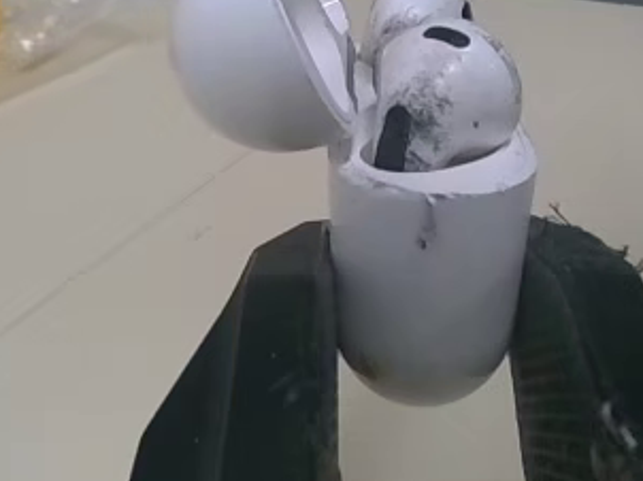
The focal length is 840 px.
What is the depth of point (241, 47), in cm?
7.4
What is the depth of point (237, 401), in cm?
6.5
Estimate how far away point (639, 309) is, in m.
0.072
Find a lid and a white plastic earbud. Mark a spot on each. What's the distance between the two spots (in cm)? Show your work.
Lid: pixel (262, 50), depth ~ 7.3 cm
White plastic earbud: pixel (448, 86), depth ~ 7.4 cm
Gap in the image plane ~ 1.7 cm
Depth gap = 7.4 - 7.3 = 0.1 cm
Straight-line distance = sqrt(gap in the image plane**2 + depth gap**2) = sqrt(1.7**2 + 0.1**2) = 1.7 cm
